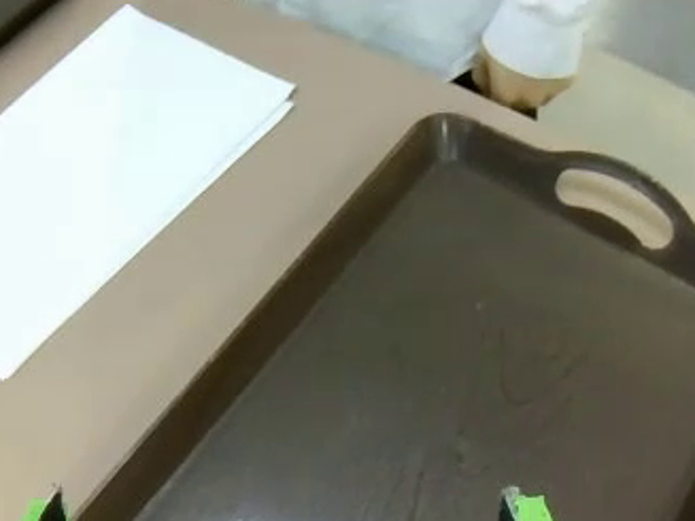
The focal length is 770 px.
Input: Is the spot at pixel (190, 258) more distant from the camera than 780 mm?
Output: nope
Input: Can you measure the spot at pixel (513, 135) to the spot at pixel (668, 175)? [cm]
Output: 114.4 cm
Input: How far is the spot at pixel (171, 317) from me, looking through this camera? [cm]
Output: 49.3 cm
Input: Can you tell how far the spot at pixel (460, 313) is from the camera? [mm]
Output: 468 mm
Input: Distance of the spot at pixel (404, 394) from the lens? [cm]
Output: 44.2 cm
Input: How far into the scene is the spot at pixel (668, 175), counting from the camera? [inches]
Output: 60.3 in
